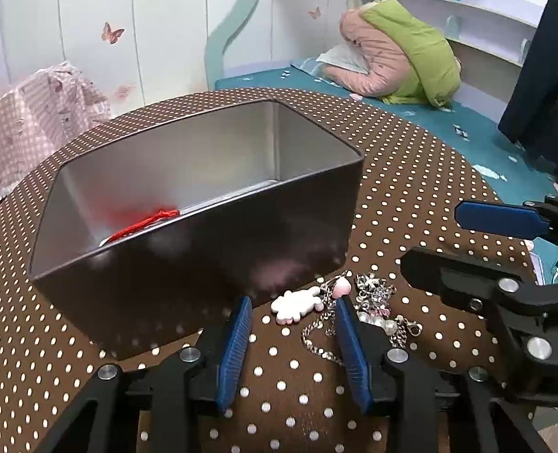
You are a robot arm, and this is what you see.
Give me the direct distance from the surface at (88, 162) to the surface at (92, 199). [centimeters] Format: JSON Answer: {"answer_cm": 2.5}
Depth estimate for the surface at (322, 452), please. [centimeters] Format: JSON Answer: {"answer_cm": 8.4}
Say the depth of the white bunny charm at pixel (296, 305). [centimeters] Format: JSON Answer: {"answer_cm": 13.3}
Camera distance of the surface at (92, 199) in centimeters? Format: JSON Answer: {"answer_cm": 14.5}
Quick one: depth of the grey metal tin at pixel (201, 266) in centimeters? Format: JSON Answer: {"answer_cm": 10.6}
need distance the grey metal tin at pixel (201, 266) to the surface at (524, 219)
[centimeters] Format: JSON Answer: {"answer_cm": 16.7}
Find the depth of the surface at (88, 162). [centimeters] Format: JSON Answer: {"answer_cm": 13.3}
